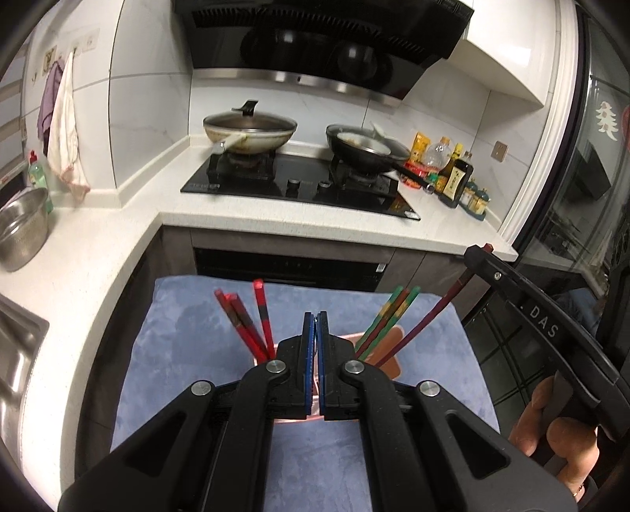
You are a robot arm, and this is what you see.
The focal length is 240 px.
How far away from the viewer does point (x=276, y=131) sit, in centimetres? around 65.5 centimetres
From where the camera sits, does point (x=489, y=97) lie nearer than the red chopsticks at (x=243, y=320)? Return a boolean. false
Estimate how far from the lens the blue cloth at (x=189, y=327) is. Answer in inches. around 14.9 inches
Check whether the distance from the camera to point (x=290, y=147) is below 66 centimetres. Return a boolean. false
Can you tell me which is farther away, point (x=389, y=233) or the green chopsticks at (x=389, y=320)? point (x=389, y=233)
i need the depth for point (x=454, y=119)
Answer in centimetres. around 95.6 centimetres
